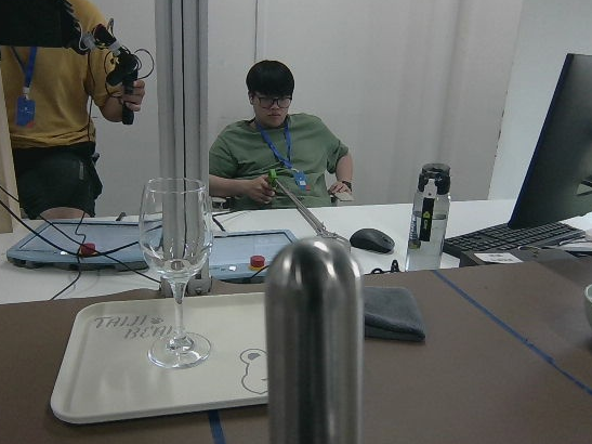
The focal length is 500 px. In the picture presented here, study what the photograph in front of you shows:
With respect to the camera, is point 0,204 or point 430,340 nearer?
point 430,340

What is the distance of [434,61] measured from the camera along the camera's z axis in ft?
8.383

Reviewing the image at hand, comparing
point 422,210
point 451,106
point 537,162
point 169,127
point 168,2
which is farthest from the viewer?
point 451,106

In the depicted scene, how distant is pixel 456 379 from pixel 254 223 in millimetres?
848

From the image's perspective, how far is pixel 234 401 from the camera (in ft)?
1.566

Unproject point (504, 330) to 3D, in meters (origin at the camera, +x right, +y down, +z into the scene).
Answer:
(0.269, 0.140, 0.656)

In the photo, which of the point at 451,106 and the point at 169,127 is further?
the point at 451,106

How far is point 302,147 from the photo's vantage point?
84.87 inches

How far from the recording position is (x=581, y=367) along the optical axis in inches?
22.98

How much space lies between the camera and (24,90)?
1.569 metres

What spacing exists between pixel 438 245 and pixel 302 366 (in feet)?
3.137

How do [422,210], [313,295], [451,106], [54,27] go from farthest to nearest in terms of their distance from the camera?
[451,106], [54,27], [422,210], [313,295]

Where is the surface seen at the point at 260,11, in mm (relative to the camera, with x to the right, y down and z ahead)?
(-174, -1023, 2462)

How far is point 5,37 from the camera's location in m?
1.083

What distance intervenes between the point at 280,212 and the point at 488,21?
1.465 meters

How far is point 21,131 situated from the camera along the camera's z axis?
1.570 m

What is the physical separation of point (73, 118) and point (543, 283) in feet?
4.866

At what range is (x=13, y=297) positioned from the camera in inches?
34.93

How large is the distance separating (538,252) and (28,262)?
1040mm

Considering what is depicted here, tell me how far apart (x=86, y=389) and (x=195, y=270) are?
0.159 meters

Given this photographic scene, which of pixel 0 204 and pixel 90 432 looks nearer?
pixel 90 432

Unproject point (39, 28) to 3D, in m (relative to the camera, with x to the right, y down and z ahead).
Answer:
(-0.564, -0.426, 1.095)

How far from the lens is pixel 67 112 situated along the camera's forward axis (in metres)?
1.644
